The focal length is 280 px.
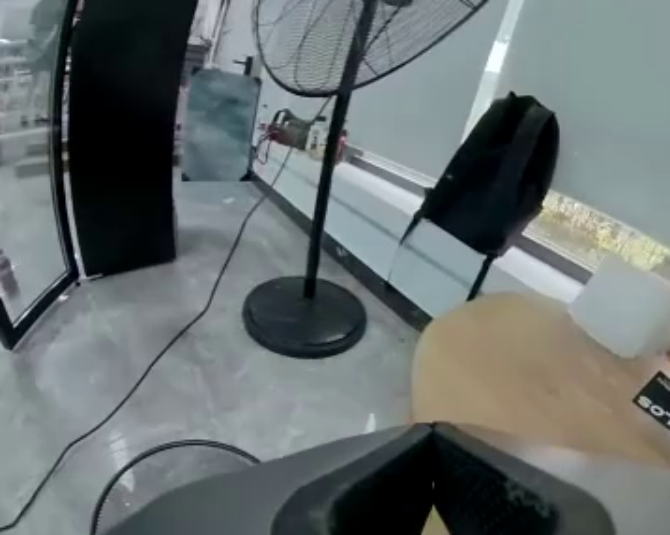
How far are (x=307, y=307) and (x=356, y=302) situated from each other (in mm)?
189

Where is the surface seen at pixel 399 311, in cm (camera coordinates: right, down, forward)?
(23.6, 16.5, 103.4)

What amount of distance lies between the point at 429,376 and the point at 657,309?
1.189 ft

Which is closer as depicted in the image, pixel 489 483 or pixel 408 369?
pixel 489 483

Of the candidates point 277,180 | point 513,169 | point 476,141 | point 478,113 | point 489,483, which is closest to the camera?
point 489,483

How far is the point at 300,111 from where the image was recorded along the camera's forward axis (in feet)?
5.675

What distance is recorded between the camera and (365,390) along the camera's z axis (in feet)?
2.404

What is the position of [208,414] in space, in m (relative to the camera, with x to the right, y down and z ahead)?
(-0.305, 0.324, 0.617)

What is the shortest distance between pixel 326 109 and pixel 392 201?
830 millimetres

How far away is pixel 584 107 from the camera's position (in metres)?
0.562

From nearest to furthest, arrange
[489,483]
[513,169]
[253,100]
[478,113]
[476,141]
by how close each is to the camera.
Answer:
[489,483] < [513,169] < [476,141] < [478,113] < [253,100]

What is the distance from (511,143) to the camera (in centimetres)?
62.0

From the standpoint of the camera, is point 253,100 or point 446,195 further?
point 253,100

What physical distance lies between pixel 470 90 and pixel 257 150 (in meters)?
1.686

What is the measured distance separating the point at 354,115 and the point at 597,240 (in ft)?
4.234

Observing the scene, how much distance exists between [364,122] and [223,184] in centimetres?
130.7

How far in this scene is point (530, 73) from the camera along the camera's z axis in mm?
688

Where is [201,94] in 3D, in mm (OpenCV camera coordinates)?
(-991, -1188, 1880)

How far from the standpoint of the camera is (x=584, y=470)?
1.85 inches

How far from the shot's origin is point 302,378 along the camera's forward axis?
747 millimetres

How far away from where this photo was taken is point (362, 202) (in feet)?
3.772

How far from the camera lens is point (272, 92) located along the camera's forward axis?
201.3cm

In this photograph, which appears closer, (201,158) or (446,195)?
(446,195)
